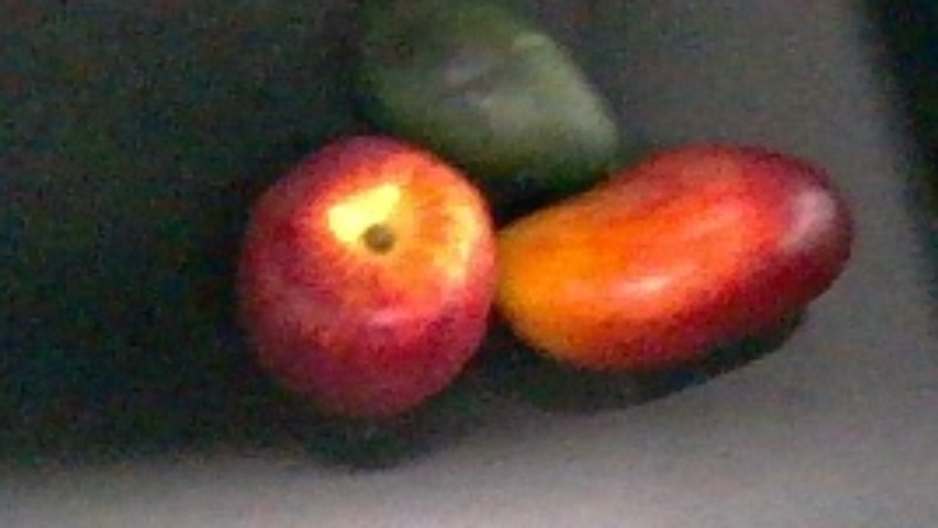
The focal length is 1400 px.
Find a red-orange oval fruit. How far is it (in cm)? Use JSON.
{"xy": [705, 243], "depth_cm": 42.7}
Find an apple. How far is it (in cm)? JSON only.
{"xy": [365, 274], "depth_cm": 39.5}
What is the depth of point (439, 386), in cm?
42.0
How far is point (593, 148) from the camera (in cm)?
45.6
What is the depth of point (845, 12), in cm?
53.5
